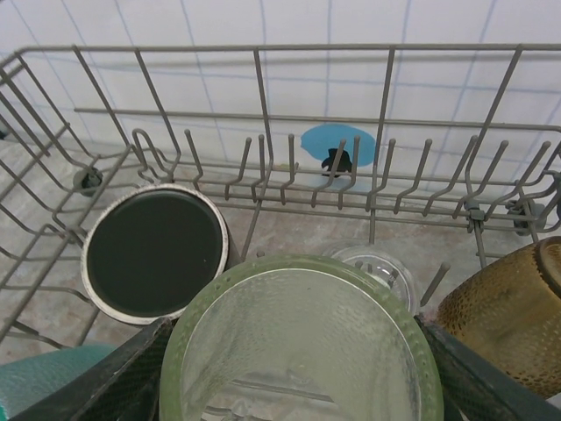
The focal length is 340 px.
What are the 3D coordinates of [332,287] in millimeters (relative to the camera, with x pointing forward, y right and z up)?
(101, 14, -22)

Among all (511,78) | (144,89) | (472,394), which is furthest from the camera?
(144,89)

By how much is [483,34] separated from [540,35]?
0.04m

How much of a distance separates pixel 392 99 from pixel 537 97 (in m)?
0.12

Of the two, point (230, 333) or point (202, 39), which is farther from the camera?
point (202, 39)

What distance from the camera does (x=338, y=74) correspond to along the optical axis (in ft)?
1.10

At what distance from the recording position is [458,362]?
0.07 m

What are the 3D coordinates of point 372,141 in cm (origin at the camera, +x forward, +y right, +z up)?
(38.0, 9.8, 7.7)

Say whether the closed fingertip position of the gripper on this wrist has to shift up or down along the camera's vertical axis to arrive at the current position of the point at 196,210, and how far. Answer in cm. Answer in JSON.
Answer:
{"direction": "up", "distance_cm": 3.5}

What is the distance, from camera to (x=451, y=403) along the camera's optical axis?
0.07 metres

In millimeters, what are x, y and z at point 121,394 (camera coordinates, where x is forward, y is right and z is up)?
(65, -31, -35)

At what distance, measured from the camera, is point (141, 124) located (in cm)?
45.0

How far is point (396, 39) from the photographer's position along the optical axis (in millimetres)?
294

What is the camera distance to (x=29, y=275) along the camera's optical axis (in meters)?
0.35

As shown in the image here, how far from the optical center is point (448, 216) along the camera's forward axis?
13.64 inches

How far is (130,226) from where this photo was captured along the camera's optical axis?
0.19m

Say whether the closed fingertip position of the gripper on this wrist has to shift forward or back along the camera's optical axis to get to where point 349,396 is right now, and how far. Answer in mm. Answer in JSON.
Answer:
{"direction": "forward", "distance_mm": 23}

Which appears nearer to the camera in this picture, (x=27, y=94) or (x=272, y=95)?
(x=272, y=95)

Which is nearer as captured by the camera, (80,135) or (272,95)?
(272,95)

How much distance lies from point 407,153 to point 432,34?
0.407 ft

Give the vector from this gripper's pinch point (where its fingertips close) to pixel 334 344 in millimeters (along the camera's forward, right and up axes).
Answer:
(20, 15, -10)

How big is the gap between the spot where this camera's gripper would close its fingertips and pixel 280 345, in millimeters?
29

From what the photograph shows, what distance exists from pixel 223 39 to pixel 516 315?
333 millimetres

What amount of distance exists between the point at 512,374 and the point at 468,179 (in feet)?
0.66

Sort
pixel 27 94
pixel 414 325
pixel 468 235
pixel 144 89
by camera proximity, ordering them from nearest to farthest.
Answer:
1. pixel 414 325
2. pixel 468 235
3. pixel 144 89
4. pixel 27 94

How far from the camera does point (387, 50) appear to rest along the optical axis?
0.996 ft

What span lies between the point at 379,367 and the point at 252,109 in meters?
0.34
